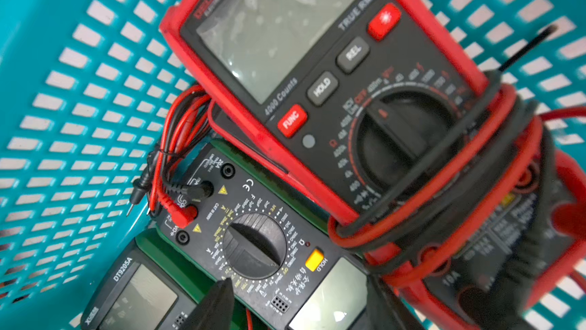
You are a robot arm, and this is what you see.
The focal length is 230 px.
- What's the camera's distance to the turquoise basket at column 80, row 76? Tell me briefly.
- I'd estimate 107 mm.
- How far is the red multimeter at column 316, row 48 beyond where the jaws currently end, along the gripper axis? Tell me briefly.
- 31 mm in the pointing direction.
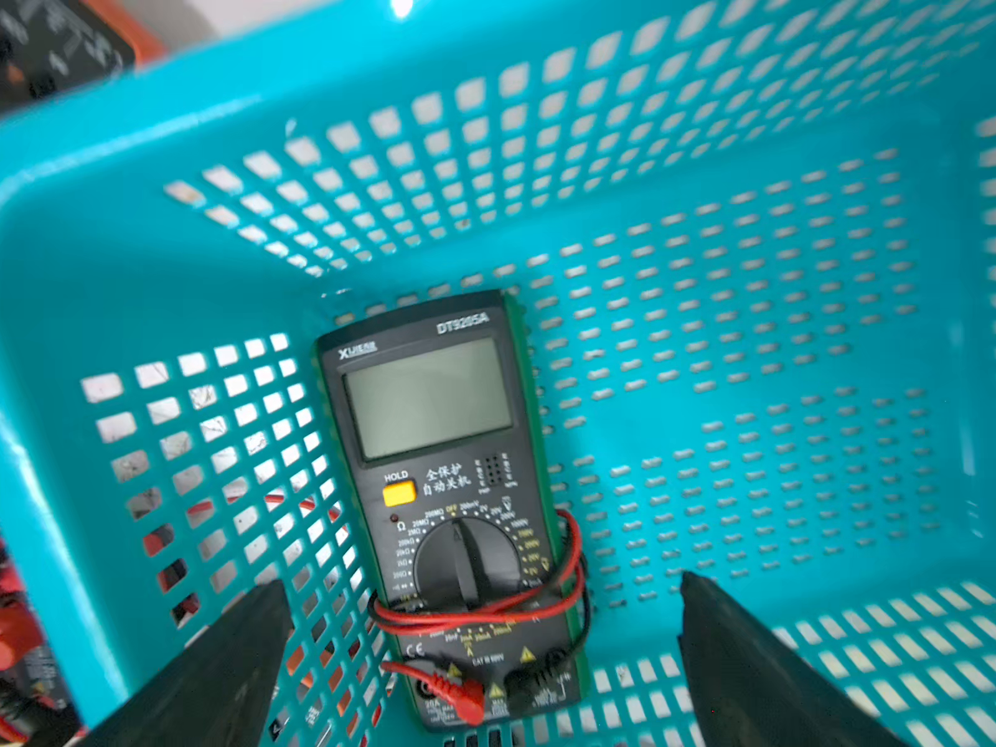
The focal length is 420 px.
- What's the camera's distance to the basket at column 765, row 198? Tell me briefly.
- I'd estimate 176 mm.
- How far is the green multimeter at column 429, row 387 beyond where the jaws currently end, along the gripper axis? Tell me briefly.
- 82 mm in the pointing direction.
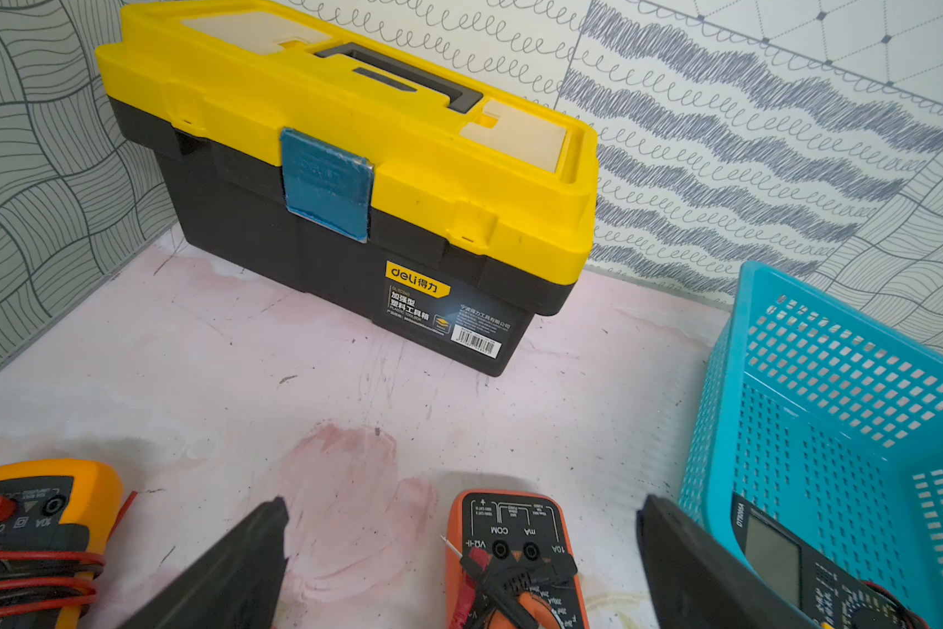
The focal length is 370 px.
- What's the camera's distance to the toolbox at column 400, row 190? Tell me briefly.
- I'd estimate 236 mm.
- How far is the orange multimeter at column 503, row 521 beyond where the jaws currently end, along the gripper axis? Tell me briefly.
- 89 mm in the pointing direction.
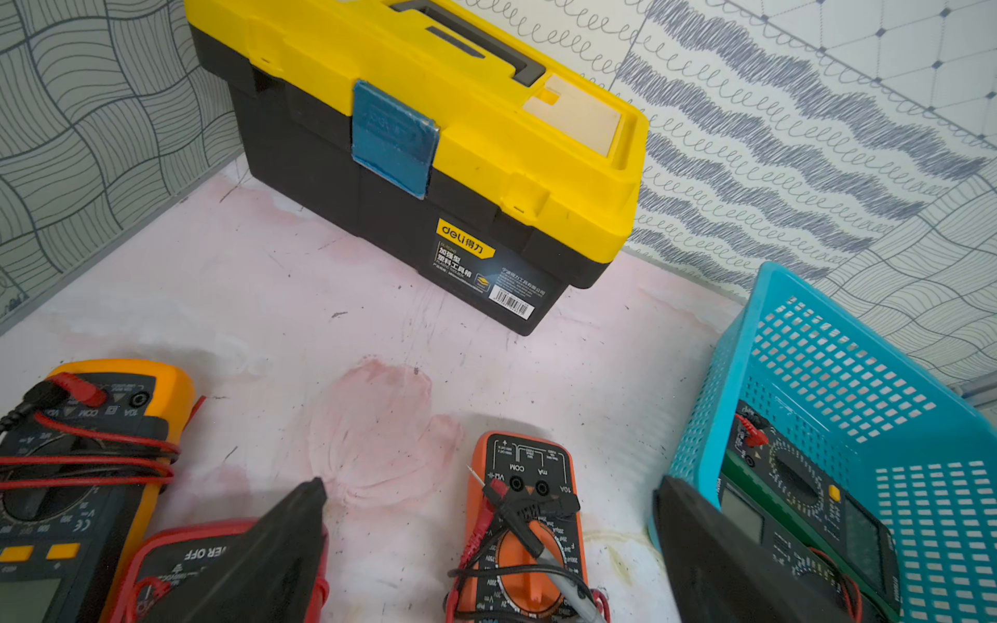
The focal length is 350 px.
- What's the camera's distance to the orange multimeter at column 527, row 461? Tell me briefly.
- I'd estimate 252 mm.
- How far is the yellow multimeter at column 91, row 513 beyond where the jaws currently end, along the gripper axis? Tell me briefly.
- 42 mm in the pointing direction.
